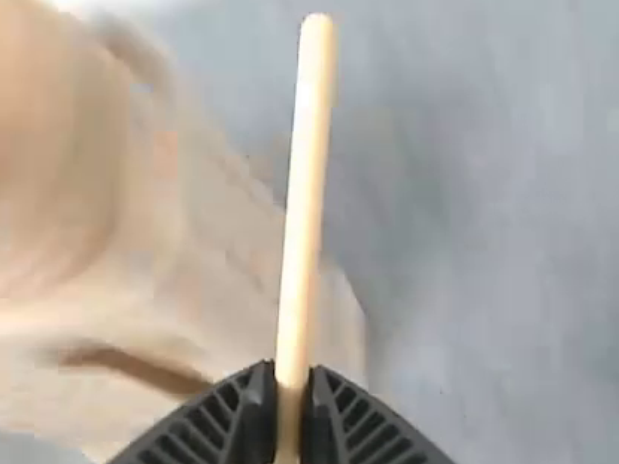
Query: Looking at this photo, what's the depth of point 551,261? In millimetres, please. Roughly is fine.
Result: The camera is 275 millimetres from point 551,261.
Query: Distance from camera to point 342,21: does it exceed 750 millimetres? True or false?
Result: False.
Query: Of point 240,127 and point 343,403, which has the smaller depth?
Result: Point 343,403.
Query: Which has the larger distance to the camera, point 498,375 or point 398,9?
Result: Point 398,9 is further.
